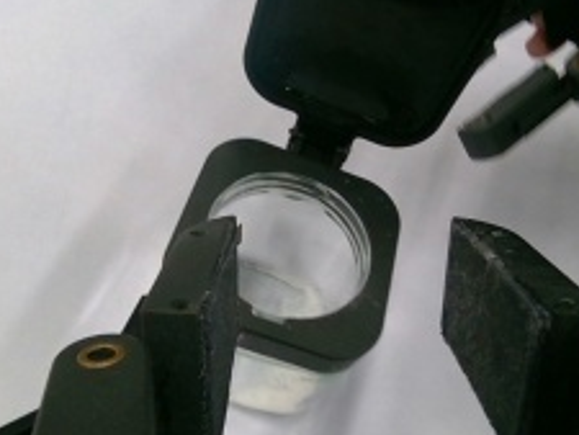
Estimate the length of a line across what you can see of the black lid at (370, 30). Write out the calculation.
Physical size ≈ 7.3 cm
Edge pixels: (257, 2), (482, 58)
Size in pixels = sqrt((482 - 257)^2 + (58 - 2)^2) = 232 px
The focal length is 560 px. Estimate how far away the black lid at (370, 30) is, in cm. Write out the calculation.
Depth = focal length * physical size / size in pixels = 560 * 7.3 / 232 = 17.6 cm
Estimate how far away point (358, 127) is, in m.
0.201
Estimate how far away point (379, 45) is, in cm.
17.8
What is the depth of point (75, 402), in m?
0.064
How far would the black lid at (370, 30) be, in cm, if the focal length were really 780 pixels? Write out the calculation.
Depth = focal length * physical size / size in pixels = 780 * 7.3 / 232 = 24.5 cm
